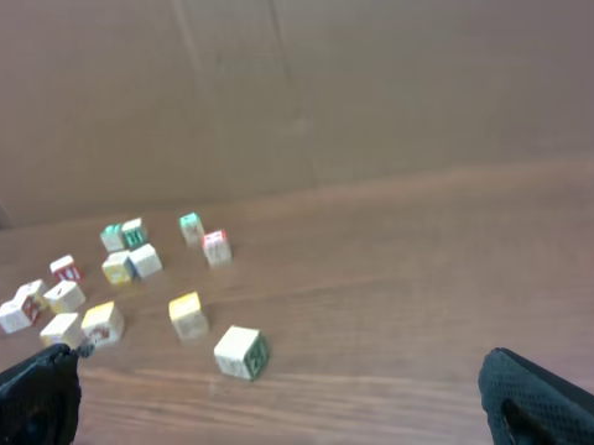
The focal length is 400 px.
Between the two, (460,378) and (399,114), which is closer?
(460,378)

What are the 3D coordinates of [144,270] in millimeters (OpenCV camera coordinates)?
(-200, 62, 521)

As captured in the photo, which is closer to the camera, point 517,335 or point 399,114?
point 517,335

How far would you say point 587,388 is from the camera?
255mm

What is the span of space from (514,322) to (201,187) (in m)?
0.55

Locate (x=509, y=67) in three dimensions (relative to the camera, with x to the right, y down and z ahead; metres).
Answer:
(0.266, -0.195, 0.503)

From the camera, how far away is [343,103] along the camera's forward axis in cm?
57.6

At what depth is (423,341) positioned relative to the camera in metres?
0.32

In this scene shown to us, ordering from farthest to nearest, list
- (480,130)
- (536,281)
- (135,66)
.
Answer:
1. (135,66)
2. (480,130)
3. (536,281)

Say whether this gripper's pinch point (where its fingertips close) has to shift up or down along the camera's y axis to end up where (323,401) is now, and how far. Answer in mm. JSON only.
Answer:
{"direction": "down", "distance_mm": 97}

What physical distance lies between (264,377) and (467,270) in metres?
0.21

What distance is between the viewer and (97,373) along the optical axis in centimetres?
38.2

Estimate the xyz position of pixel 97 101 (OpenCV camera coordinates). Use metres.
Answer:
(-0.351, -0.212, 0.694)

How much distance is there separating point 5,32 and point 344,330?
2.516 feet

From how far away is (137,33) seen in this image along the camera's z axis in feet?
1.99

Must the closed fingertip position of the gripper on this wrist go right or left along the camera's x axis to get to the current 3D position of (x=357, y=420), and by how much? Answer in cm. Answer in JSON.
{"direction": "right", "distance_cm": 4.3}

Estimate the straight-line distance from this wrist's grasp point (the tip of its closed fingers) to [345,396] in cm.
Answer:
22.3

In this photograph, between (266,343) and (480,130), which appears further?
(480,130)

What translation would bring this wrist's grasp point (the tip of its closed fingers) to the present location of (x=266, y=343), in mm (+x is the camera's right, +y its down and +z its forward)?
(-25, 74, 268)

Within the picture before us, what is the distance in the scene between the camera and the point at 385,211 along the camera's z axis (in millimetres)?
523

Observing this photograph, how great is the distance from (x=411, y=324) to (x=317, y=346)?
0.268 feet

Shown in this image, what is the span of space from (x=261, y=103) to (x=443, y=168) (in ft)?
0.94

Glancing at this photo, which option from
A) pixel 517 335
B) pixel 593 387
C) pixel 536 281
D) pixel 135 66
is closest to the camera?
pixel 593 387

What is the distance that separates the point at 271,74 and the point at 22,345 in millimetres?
473

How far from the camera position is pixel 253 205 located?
65.0 centimetres

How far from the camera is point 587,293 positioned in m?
0.32

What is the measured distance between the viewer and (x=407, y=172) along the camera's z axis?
606 mm
